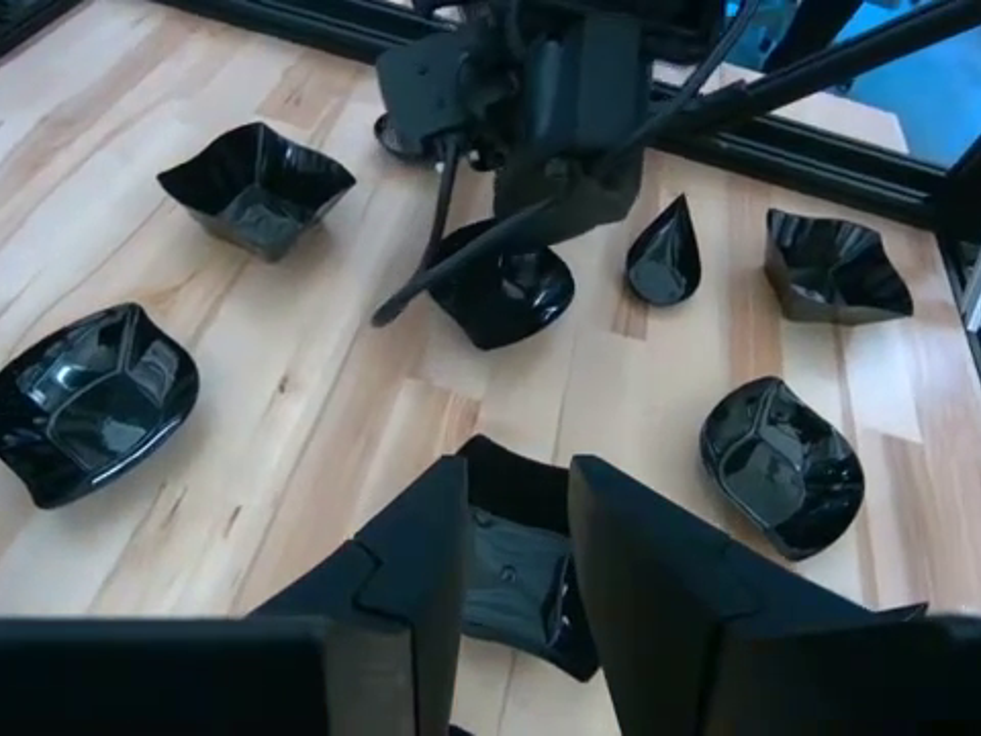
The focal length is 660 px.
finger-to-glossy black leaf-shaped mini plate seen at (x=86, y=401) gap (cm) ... 25.9
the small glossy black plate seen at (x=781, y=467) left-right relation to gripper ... right
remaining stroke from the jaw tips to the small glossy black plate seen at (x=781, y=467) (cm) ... 20.9
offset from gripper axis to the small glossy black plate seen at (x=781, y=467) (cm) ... right 15.4, down 10.6
